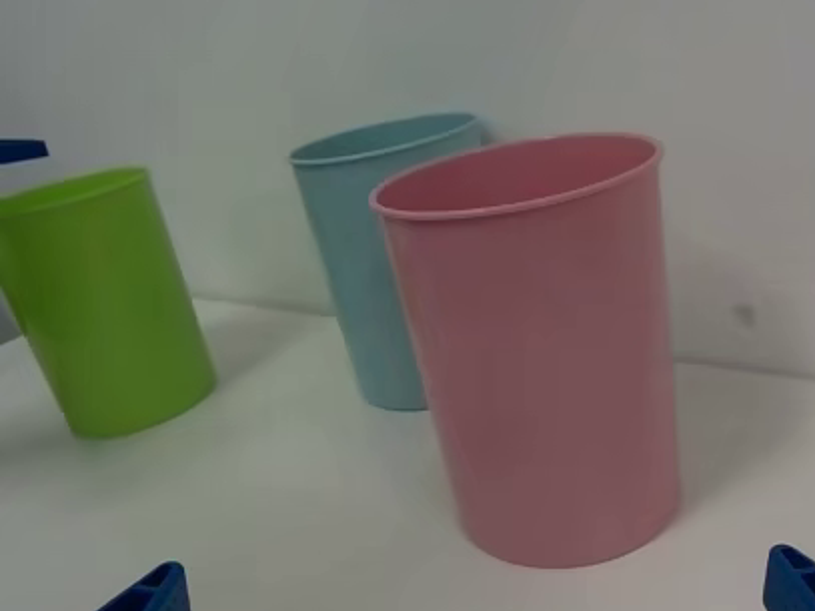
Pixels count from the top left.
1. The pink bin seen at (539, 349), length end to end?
26.5 cm
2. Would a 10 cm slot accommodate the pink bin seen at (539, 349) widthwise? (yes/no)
no
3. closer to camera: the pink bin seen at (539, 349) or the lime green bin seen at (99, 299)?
the pink bin
